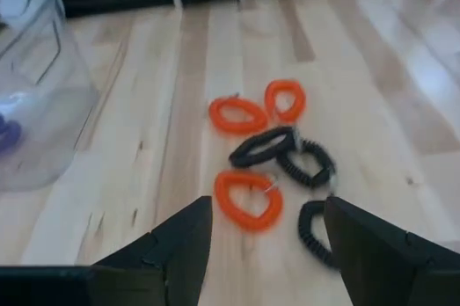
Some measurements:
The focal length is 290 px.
Tap the black coil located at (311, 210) on its side farthest from the orange keychain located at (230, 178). Does it scoot right or left as the camera sees it?
Left.
From the camera's view, can you rule out the orange keychain being to the left of the black coil?
No.
